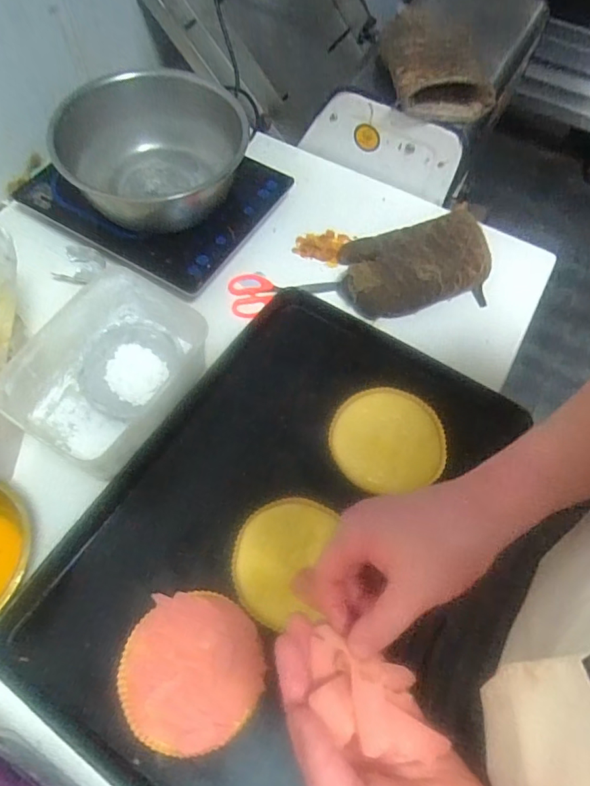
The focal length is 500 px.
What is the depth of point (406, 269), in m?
0.761
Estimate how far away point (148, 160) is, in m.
0.670
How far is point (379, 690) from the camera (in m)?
0.312
